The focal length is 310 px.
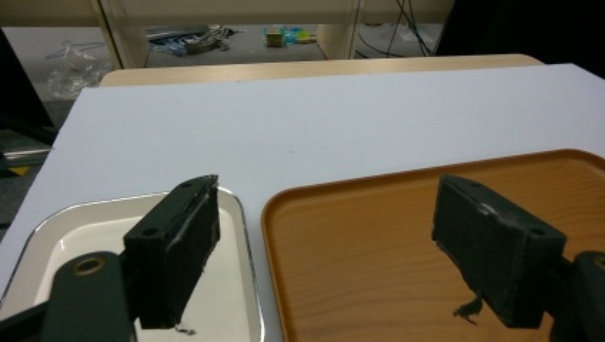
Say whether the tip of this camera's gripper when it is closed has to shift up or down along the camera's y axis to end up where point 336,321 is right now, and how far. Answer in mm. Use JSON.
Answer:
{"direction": "down", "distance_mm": 97}

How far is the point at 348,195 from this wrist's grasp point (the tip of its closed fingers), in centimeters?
18.9

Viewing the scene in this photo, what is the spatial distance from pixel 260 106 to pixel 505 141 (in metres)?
0.318

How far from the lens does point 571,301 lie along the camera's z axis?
0.167ft

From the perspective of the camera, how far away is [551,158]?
355 mm

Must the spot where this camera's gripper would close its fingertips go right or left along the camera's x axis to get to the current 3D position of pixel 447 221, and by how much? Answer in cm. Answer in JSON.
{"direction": "right", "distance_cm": 2.7}

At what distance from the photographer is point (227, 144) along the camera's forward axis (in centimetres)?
34.3

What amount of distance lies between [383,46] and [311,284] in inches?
75.68

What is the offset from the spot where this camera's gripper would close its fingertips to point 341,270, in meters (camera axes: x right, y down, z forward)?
(0.021, 0.070, 0.129)

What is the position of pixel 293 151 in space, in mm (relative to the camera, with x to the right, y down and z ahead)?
(-11, -22, 344)

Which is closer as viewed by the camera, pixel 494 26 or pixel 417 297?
pixel 417 297

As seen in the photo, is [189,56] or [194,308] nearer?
[194,308]

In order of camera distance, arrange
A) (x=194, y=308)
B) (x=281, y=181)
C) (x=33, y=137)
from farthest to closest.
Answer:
(x=33, y=137)
(x=281, y=181)
(x=194, y=308)

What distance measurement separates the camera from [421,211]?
0.958ft

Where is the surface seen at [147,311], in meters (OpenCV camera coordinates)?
(-0.036, 0.033, 0.072)

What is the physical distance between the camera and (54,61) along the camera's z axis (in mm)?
1764

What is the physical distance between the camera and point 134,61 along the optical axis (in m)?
1.620

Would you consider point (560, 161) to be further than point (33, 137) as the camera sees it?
No

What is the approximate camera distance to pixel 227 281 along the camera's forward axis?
0.232 m

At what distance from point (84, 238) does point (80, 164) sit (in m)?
0.094

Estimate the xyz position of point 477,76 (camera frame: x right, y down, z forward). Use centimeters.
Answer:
(29.5, -16.1, 52.0)

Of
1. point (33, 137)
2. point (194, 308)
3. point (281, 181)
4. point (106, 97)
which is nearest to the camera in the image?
point (194, 308)

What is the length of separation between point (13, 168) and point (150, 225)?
1620mm

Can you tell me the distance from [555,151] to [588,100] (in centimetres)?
22.5

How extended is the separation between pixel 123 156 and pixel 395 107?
0.340 meters

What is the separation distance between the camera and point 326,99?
42.8 cm

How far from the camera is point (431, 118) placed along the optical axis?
0.416 m
